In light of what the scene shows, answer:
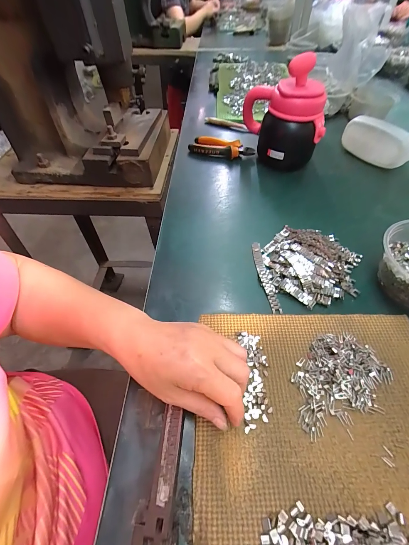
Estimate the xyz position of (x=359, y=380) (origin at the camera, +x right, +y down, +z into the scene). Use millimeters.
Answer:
(165, 114, 265)

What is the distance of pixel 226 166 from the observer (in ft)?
1.84

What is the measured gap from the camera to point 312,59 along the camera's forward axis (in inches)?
16.45

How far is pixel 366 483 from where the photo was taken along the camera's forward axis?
0.22m

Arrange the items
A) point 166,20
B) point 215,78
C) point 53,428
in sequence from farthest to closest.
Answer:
point 166,20 > point 215,78 > point 53,428

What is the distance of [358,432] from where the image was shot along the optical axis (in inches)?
9.53

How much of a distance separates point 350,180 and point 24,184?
2.209 ft

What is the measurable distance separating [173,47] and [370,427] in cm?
172.6

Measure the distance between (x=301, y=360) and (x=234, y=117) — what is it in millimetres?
663

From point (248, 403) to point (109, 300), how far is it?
0.611 feet

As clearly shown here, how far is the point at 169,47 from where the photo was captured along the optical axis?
127.8 cm

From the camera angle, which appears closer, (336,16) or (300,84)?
(300,84)

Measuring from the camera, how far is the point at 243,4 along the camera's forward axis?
5.672 ft

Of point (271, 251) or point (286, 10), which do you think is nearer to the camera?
point (271, 251)

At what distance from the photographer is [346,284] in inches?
13.91

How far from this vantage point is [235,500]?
21.1cm

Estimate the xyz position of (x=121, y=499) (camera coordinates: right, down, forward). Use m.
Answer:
(-0.072, 0.197, 0.218)

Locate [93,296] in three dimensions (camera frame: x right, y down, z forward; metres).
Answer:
(-0.127, 0.028, 0.288)

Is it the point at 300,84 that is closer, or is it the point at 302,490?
the point at 302,490

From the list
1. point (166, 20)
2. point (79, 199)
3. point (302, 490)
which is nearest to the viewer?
point (302, 490)

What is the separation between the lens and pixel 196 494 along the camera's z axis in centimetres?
21.4

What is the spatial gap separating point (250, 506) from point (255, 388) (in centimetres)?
9.2

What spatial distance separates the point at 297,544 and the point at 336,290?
25.6 cm
